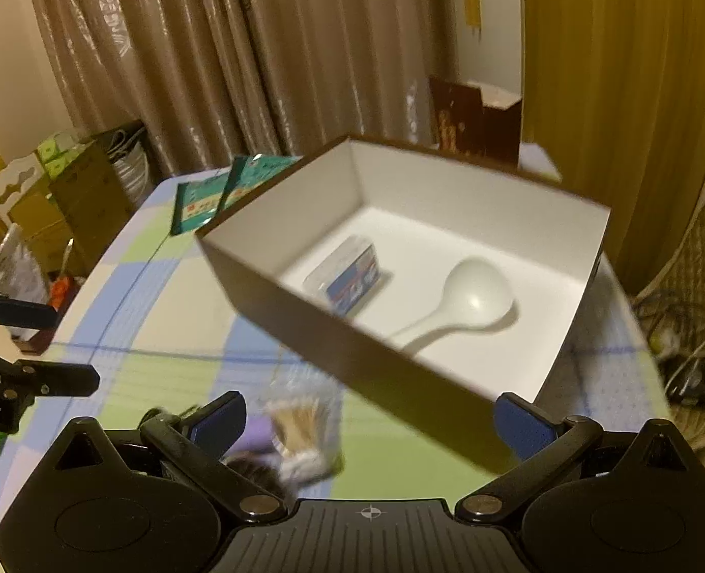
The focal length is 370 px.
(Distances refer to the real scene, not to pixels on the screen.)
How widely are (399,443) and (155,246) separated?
50.4 centimetres

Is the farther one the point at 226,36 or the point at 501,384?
the point at 226,36

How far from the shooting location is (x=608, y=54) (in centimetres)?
45.9

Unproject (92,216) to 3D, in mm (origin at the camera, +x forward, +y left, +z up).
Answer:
(1096, 915, 256)

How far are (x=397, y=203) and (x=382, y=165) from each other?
56 mm

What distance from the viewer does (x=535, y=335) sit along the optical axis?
33.9 cm

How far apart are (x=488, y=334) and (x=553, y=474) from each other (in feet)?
1.00

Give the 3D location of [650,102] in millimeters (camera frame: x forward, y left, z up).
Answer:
(498, -564, 366)

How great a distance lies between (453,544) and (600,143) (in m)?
0.78

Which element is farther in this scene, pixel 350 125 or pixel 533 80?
pixel 350 125

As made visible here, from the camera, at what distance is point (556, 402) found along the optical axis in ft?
0.95

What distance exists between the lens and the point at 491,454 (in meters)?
0.23

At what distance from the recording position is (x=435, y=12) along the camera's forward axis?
1.09 metres

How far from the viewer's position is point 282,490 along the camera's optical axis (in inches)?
10.21

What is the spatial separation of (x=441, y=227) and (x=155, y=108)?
152.8 centimetres

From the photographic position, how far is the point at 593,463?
70 mm

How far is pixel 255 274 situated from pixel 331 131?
54.27 inches

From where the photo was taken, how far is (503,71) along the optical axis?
64.2 centimetres

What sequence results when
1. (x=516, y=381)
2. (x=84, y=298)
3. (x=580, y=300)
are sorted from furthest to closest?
(x=84, y=298)
(x=580, y=300)
(x=516, y=381)

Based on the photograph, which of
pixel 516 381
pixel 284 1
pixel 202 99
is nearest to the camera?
pixel 516 381

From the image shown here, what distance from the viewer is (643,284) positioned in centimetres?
82.1

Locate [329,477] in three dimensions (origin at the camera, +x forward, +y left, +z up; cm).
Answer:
(28.1, 2.0, -15.4)

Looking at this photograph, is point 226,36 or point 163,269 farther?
point 226,36
